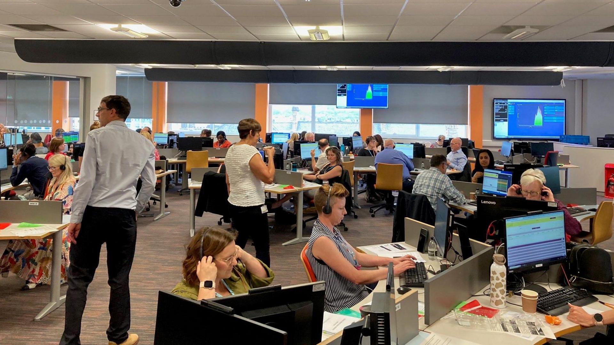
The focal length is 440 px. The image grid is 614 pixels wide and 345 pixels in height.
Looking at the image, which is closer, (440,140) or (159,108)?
(440,140)

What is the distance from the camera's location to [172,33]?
725 cm

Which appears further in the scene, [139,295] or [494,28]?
[494,28]

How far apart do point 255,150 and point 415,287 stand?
177cm

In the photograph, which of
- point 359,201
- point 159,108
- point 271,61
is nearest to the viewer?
point 271,61

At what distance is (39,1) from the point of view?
18.0 feet

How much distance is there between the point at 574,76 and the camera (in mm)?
12844

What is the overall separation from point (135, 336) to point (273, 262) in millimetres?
2148

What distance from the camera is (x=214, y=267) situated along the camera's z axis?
6.33ft

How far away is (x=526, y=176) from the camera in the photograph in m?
3.86

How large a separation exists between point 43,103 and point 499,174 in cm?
995

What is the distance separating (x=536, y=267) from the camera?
2525 millimetres

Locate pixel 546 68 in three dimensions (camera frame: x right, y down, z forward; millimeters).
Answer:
(5981, -2597, 11000)

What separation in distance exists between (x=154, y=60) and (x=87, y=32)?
1.12 meters

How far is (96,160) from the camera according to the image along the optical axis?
2.72m

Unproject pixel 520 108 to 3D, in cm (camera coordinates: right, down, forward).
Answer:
(646, -193, 1331)

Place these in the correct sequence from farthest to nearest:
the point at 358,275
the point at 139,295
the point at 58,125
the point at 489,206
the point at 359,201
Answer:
the point at 58,125 > the point at 359,201 > the point at 139,295 > the point at 489,206 > the point at 358,275

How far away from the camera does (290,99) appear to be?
1427cm

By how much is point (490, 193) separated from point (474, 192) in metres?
0.20

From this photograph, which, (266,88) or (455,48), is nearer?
(455,48)

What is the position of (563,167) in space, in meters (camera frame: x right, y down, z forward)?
(5.55, -0.10, 9.53)

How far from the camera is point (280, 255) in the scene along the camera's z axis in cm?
528

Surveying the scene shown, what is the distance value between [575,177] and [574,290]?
9811 millimetres
